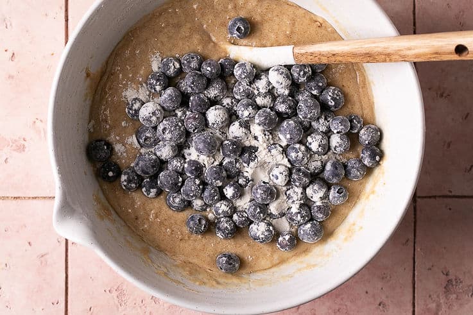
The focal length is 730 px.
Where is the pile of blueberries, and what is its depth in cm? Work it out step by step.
Location: (233, 113)
Edges: (92, 141), (380, 159)
Apparent size = √((380 − 92)² + (159 − 141)²) = 289 px
Physical size ≈ 18.5 cm
Distance from the camera = focal length × physical size / apparent size = 730 × 18.5 / 289 = 46.7 cm
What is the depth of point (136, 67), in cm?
47.5
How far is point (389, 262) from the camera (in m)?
0.516
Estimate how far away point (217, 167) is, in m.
0.464
